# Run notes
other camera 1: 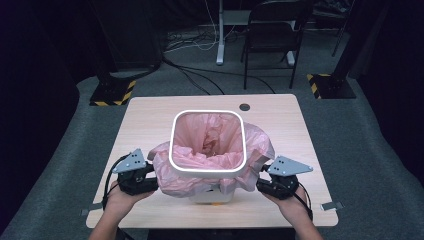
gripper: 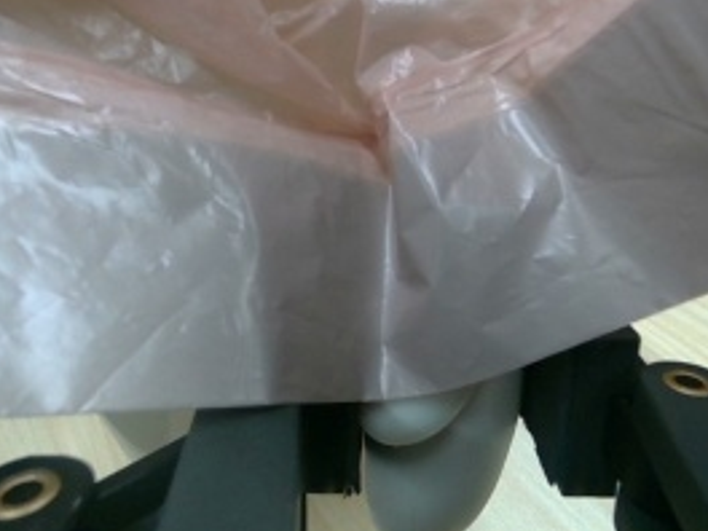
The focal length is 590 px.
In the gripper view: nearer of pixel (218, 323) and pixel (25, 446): pixel (218, 323)
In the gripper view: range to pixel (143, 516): 64 mm
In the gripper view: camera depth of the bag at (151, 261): 61 mm
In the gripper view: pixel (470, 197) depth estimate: 65 mm
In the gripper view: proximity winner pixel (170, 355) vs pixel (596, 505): pixel (170, 355)
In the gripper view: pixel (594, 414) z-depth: 75 mm
